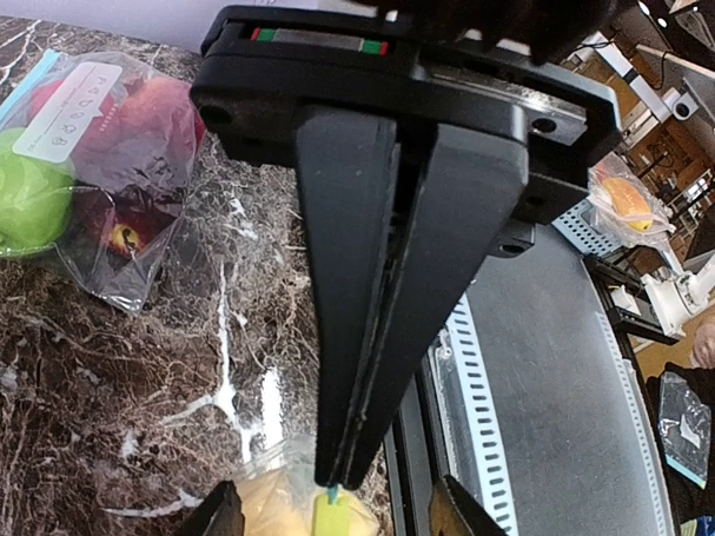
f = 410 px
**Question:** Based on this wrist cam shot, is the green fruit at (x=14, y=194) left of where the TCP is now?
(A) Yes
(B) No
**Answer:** A

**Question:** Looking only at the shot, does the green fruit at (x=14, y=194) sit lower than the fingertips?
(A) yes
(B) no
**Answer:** B

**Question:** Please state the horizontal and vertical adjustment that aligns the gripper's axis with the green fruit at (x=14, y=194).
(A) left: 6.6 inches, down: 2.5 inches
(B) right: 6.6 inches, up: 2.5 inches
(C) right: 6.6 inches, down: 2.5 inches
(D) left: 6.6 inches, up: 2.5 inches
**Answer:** D

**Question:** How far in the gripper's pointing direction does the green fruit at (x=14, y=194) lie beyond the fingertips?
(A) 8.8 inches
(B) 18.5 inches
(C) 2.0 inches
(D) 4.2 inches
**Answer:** D

